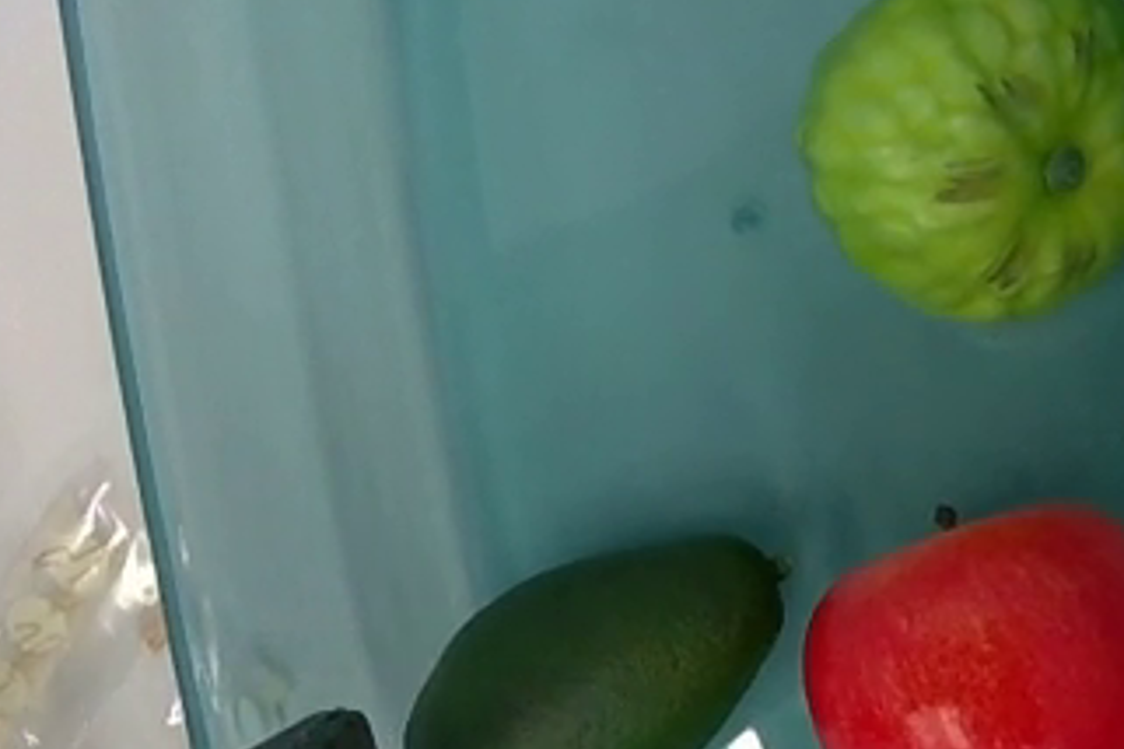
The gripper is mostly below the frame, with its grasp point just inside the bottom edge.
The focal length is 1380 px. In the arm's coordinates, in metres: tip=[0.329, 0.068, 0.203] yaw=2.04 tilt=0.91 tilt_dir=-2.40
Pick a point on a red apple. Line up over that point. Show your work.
Red apple: at (992, 673)
Where the gripper would land: (959, 668)
Offset right in the picture ≈ 0.006 m
Offset up in the picture ≈ -0.001 m
Picture right, in the arm's axes = (cos(yaw), sin(yaw)) = (cos(2.04), sin(2.04)) = (-0.452, 0.892)
Picture up, in the arm's axes = (-sin(yaw), cos(yaw)) = (-0.892, -0.452)
Move = offset right × picture right + offset up × picture up = 0.006 × (-0.452, 0.892) + (-0.001) × (-0.892, -0.452) = (-0.002, 0.006) m
New position = tip + move = (0.329, 0.068) + (-0.002, 0.006) = (0.327, 0.074) m
Distance to move = √((-0.002)² + 0.006²) = 0.006 m
Lined up already (within 0.02 m)? 0.006 < 0.02, so yes
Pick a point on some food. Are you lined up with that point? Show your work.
Food: at (985, 141)
Where the gripper would land: (959, 668)
Offset right in the picture ≈ 0.005 m
Offset up in the picture ≈ 0.098 m
Picture right, in the arm's axes = (cos(yaw), sin(yaw)) = (cos(2.04), sin(2.04)) = (-0.452, 0.892)
Picture up, in the arm's axes = (-sin(yaw), cos(yaw)) = (-0.892, -0.452)
Move = offset right × picture right + offset up × picture up = 0.005 × (-0.452, 0.892) + 0.098 × (-0.892, -0.452) = (-0.090, -0.040) m
New position = tip + move = (0.329, 0.068) + (-0.090, -0.040) = (0.239, 0.028) m
Distance to move = √((-0.090)² + (-0.040)²) = 0.098 m
Lined up (within 0.02 m)? 0.098 ≥ 0.02, so no
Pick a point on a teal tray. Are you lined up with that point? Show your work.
Teal tray: at (449, 8)
Where the gripper would land: (959, 668)
Offset right in the picture ≈ -0.152 m
Offset up in the picture ≈ 0.170 m
Picture right, in the arm's axes = (cos(yaw), sin(yaw)) = (cos(2.04), sin(2.04)) = (-0.452, 0.892)
Picture up, in the arm's axes = (-sin(yaw), cos(yaw)) = (-0.892, -0.452)
Move = offset right × picture right + offset up × picture up = -0.152 × (-0.452, 0.892) + 0.170 × (-0.892, -0.452) = (-0.083, -0.212) m
New position = tip + move = (0.329, 0.068) + (-0.083, -0.212) = (0.246, -0.144) m
Distance to move = √((-0.083)² + (-0.212)²) = 0.228 m
Lined up (within 0.02 m)? 0.228 ≥ 0.02, so no
